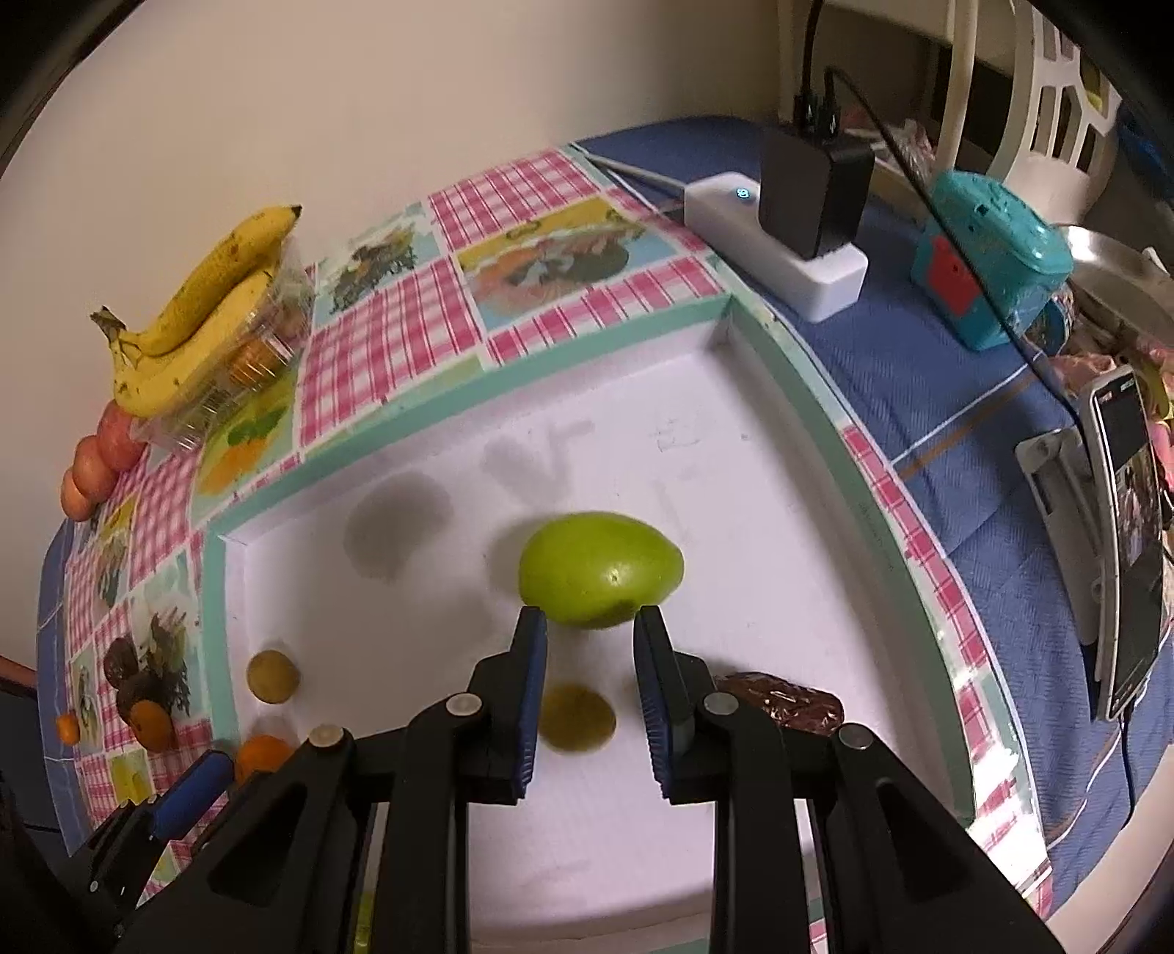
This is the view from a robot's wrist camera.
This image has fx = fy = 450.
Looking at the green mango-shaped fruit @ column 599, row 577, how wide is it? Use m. Around 0.04 m
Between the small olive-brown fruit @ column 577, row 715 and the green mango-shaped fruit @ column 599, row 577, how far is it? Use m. Around 0.05 m
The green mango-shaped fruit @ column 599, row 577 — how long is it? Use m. Around 0.05 m
